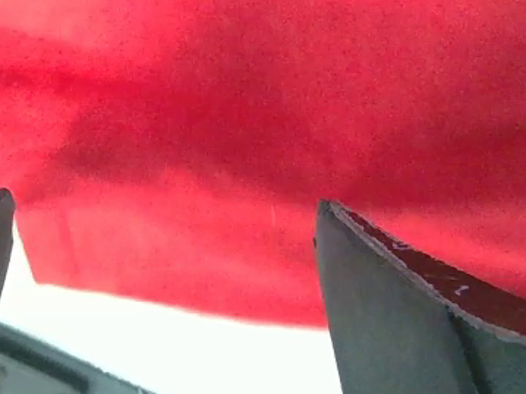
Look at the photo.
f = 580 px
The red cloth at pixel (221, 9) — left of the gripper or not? no
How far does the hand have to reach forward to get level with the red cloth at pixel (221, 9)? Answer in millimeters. around 52mm
